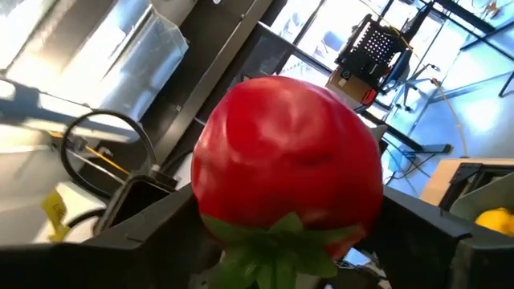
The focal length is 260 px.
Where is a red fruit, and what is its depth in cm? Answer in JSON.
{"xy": [286, 156], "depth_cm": 7.7}
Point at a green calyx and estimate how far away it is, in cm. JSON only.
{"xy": [281, 252], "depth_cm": 8.5}
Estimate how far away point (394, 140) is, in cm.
296.6
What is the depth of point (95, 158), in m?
3.12
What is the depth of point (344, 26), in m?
3.42
